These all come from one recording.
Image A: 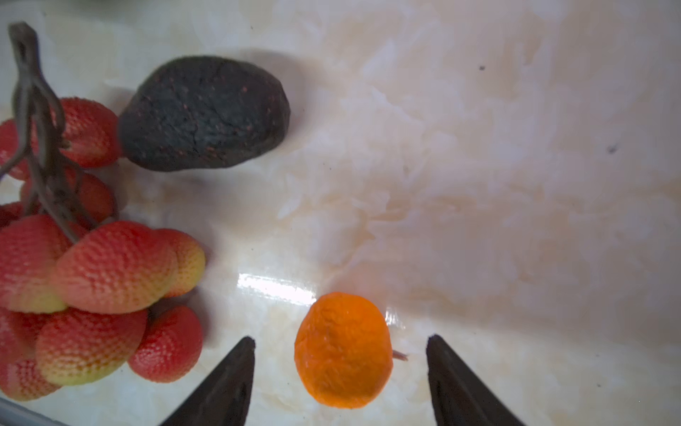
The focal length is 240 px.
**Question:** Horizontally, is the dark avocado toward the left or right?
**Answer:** left

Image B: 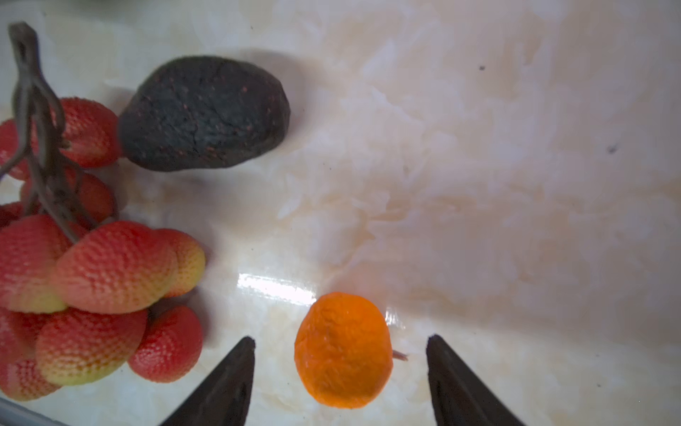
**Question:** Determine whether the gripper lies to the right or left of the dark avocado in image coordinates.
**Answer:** right

